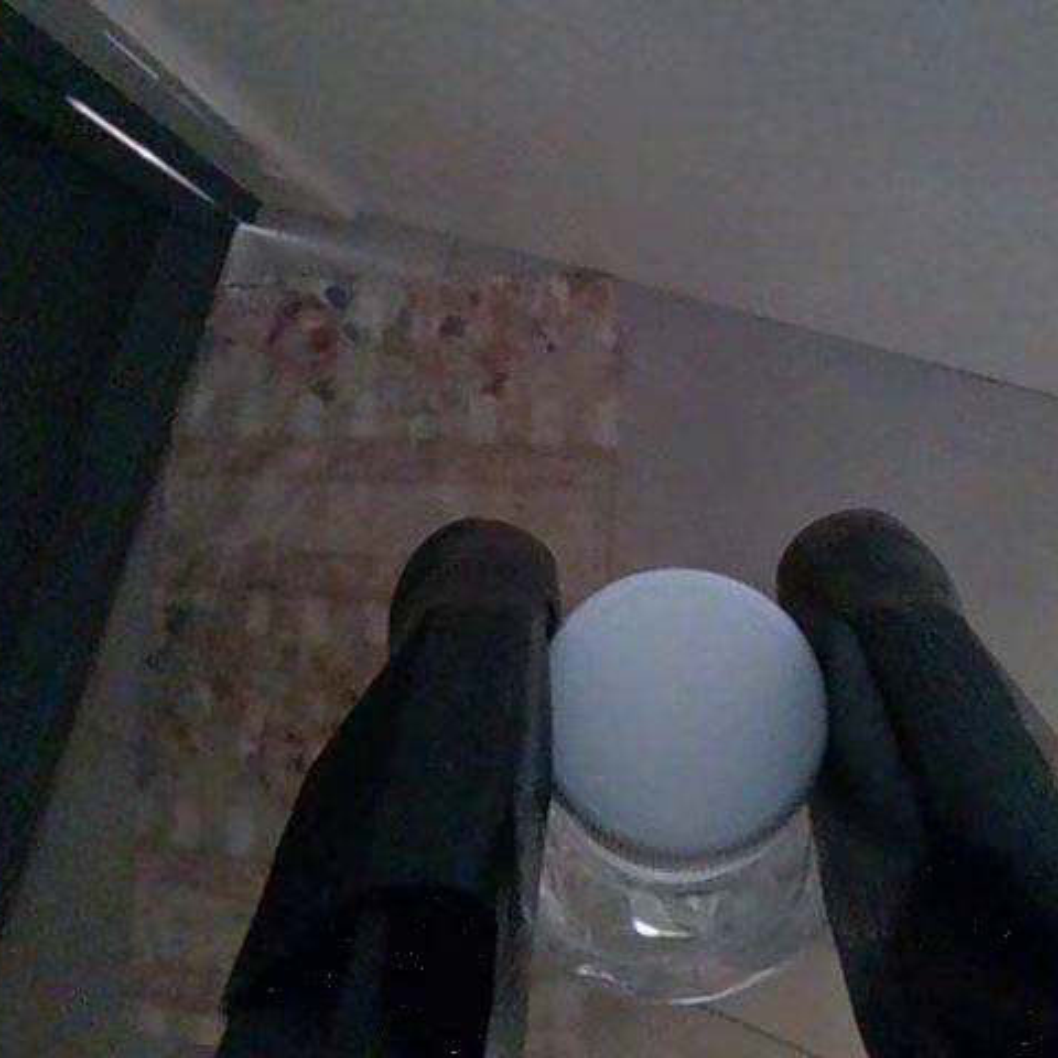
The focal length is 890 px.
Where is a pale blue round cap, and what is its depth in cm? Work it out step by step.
Pixel: (686, 719)
Endpoints: (688, 569), (688, 858)
Apparent size = 858 - 569 = 289 px
Real size ~ 2.6 cm
Distance from the camera = focal length * real size / apparent size = 890 * 2.6 / 289 = 8.0 cm
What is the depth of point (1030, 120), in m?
0.321
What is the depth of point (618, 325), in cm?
68.8
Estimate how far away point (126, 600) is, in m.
0.759
